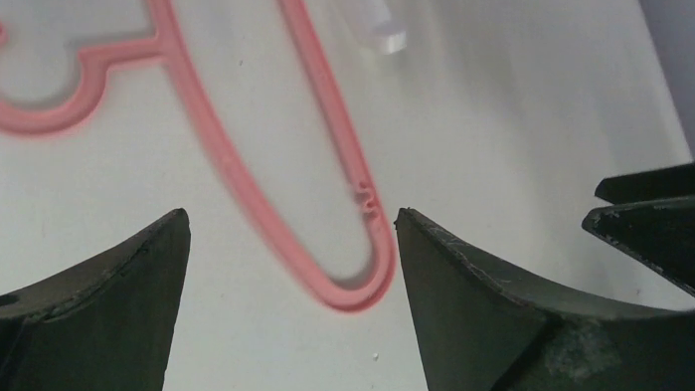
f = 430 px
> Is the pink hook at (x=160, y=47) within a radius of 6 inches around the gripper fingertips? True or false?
False.
